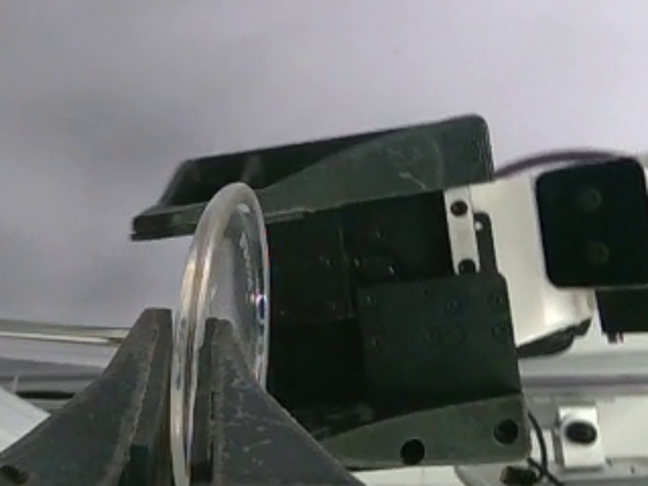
Depth ordering question: the spot at pixel (5, 96) in front of the spot at pixel (602, 275) relative to the camera?
Answer: no
Depth ordering question: the spot at pixel (504, 409) in front of the spot at pixel (72, 440) relative to the camera?
Answer: no
Depth ordering question: the spot at pixel (608, 206) in front of the spot at pixel (116, 291) relative to the camera?
Answer: yes
What is the distance between the camera and the spot at pixel (96, 423)?
Answer: 8.7 cm
From the spot at pixel (116, 291), how far is the spot at pixel (504, 409)?
Answer: 56.6 cm
Estimate how far the spot at pixel (5, 96) lies from the spot at pixel (608, 206) in the physical scene.
Answer: 53.9 cm
